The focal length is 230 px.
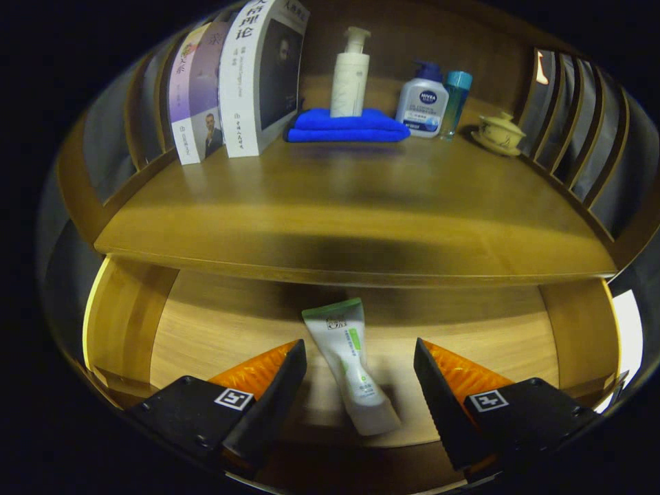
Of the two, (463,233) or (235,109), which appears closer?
(463,233)

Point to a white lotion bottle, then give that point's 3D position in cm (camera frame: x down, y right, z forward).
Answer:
(422, 103), at (-20.5, 10.1, 20.3)

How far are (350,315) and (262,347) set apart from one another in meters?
0.092

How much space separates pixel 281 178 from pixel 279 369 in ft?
0.528

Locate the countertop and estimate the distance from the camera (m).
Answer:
(361,213), 0.147 m

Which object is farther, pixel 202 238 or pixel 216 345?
pixel 216 345

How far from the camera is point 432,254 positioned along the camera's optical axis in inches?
4.74

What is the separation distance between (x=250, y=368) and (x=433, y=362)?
101mm

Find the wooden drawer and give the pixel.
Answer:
(128, 323)

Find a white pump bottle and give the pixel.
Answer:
(349, 72)

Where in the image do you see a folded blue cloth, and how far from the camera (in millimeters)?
(346, 125), 223 millimeters

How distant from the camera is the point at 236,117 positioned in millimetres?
160

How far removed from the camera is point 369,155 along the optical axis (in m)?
0.212

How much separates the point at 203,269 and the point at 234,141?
0.145 metres

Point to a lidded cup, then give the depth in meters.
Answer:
[499,132], 0.213 meters

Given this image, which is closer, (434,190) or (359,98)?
(434,190)

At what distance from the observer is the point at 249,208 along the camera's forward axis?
0.152 metres

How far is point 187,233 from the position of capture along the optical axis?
137mm

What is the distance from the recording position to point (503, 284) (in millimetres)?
109

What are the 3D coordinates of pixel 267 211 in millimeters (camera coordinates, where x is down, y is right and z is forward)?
(-28, -43, 150)

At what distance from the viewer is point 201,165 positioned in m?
0.204

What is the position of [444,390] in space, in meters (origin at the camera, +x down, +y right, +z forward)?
(0.075, 0.049, 0.072)

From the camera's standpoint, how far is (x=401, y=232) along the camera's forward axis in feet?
0.438
